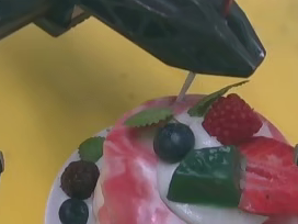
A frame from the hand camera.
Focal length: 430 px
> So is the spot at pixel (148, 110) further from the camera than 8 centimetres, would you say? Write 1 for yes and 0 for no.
1
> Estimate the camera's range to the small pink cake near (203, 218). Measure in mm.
Around 142 millimetres.
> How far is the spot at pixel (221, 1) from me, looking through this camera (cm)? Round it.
Around 15 centimetres.
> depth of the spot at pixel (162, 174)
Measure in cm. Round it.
Around 15 centimetres.
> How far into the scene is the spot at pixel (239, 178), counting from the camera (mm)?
Around 140 millimetres.
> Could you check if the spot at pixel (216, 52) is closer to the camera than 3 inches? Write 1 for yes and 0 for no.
0
